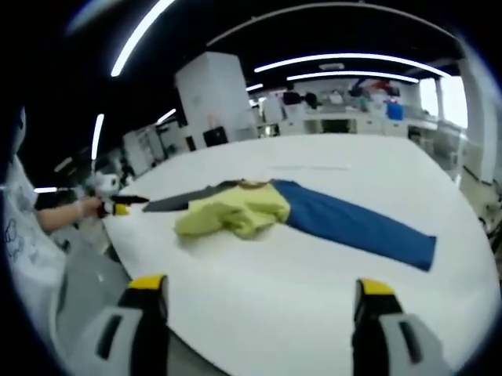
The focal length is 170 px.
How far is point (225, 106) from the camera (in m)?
2.659
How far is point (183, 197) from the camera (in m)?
0.584
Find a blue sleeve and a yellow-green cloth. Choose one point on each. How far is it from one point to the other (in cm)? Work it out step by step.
Blue sleeve: at (326, 217), depth: about 31.0 cm
Yellow-green cloth: at (245, 211), depth: about 33.7 cm
Offset across the image: about 16.4 cm
Depth offset = 33.7 - 31.0 = 2.7 cm
Total distance = sqrt(offset across the image^2 + depth offset^2) = sqrt(16.4^2 + 2.7^2) = 16.6 cm
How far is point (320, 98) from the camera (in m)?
4.689
